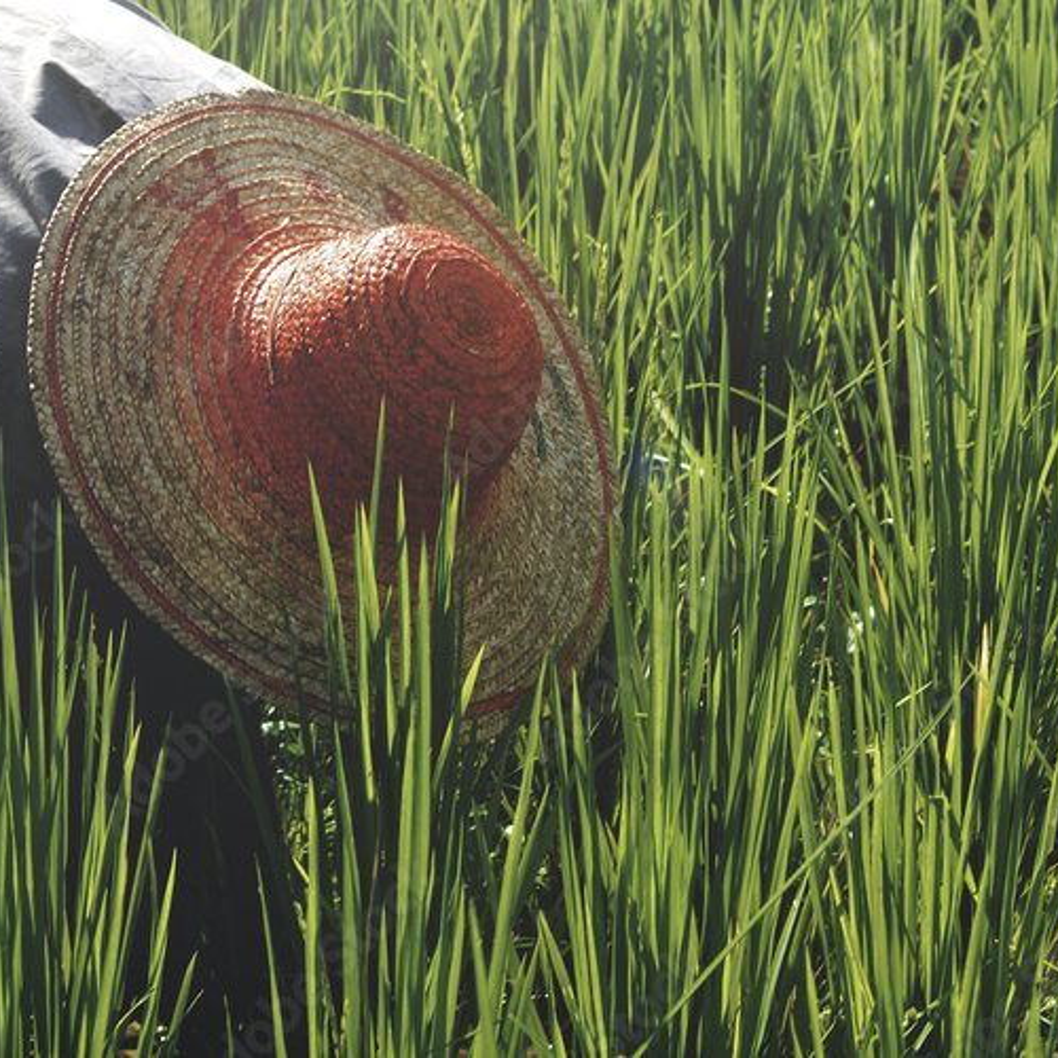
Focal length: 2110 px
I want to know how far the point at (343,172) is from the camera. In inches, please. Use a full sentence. Seen from the camera, the point at (343,172) lies at a depth of 57.8 inches.
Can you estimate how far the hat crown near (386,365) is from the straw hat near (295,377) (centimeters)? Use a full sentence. The vector from the straw hat near (295,377) to the hat crown near (386,365) has a length of 6.9 centimeters.
